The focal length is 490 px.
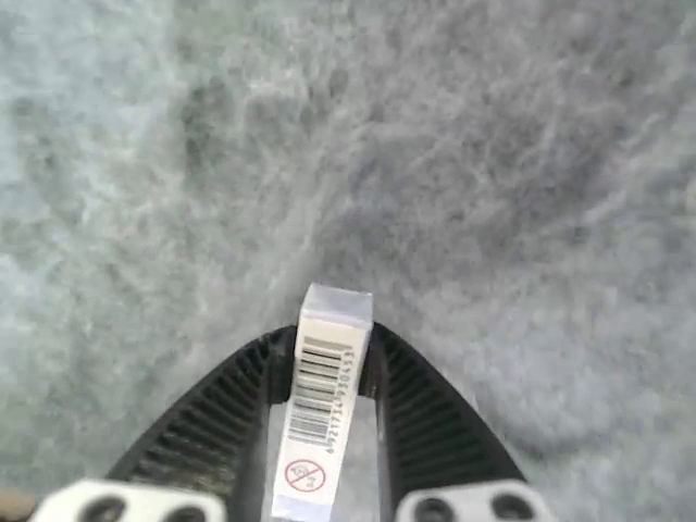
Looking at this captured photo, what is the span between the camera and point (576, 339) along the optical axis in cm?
15.2

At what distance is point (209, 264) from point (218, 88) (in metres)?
0.049

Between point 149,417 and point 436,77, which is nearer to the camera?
point 436,77

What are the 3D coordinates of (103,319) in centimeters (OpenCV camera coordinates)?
(-7.7, 1.8, 15.1)

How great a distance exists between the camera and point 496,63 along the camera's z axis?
4.70 inches

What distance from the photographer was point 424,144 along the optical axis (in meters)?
0.127

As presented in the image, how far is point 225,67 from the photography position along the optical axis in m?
0.120

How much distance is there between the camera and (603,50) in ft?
0.388

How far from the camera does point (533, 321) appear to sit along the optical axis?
5.90 inches

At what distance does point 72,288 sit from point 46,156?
0.131 feet

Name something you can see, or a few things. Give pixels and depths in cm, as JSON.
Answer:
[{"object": "white block", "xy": [327, 413], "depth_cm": 12.5}]

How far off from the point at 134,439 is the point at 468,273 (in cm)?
12.8

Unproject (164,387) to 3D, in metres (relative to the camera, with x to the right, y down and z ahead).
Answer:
(-0.063, 0.041, 0.161)

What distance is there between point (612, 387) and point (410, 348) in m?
0.082

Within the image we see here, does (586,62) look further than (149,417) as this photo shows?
No

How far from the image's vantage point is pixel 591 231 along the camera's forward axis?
0.137m

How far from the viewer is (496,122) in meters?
0.125
